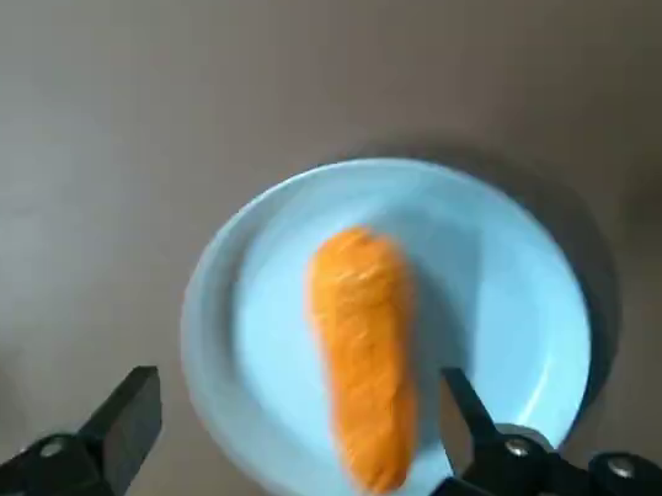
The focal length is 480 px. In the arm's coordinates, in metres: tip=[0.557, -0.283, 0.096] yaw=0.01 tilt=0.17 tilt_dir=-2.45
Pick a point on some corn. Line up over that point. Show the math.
Corn: at (367, 401)
Going straight down, the gripper lands at: (323, 309)
Gap right in the image ≈ 0.019 m
Gap up in the image ≈ -0.043 m
Image right, in the arm's axes = (cos(yaw), sin(yaw)) = (cos(0.01), sin(0.01)) = (1.000, 0.010)
Image up, in the arm's axes = (-sin(yaw), cos(yaw)) = (-0.010, 1.000)
Move = gap right × image right + gap up × image up = 0.019 × (1.000, 0.010) + (-0.043) × (-0.010, 1.000) = (0.019, -0.043) m
Goal = tip + move = (0.557, -0.283) + (0.019, -0.043) = (0.576, -0.326) m
Length of the move = √(0.019² + (-0.043)²) = 0.047 m
Lined up already (within 0.02 m)? 0.047 ≥ 0.02, so no
